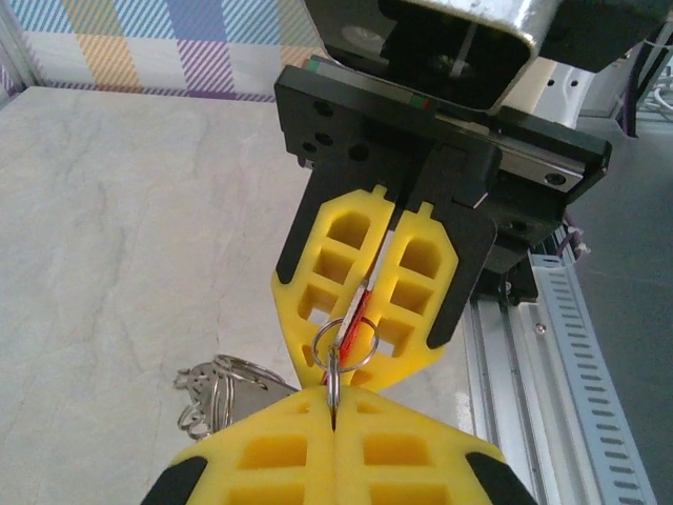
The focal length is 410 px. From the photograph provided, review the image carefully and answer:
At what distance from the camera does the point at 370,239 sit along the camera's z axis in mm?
116

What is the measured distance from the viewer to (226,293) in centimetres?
43.0

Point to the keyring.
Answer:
(221, 380)

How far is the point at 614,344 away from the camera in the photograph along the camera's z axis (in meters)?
0.40

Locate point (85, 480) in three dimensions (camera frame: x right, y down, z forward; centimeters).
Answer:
(-18.7, 17.3, 31.2)

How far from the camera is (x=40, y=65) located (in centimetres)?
73.6

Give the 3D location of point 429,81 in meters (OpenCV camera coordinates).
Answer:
(0.024, -0.042, 0.100)

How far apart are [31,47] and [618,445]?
99.3 centimetres

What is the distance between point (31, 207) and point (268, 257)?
0.32 meters

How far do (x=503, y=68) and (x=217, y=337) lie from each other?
1.197ft

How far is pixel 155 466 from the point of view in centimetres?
32.0

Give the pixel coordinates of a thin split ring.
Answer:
[333,380]

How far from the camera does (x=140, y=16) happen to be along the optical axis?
65.7cm

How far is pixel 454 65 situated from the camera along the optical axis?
8.6 centimetres

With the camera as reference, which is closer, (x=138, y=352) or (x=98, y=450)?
(x=98, y=450)

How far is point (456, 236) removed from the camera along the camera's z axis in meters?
0.11

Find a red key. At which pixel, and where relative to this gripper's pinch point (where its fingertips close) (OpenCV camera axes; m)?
(360, 314), offset (0.007, -0.019, 0.020)

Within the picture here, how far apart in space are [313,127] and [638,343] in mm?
423

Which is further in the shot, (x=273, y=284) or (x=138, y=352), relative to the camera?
(x=138, y=352)

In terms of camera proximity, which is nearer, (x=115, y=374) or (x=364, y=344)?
(x=364, y=344)
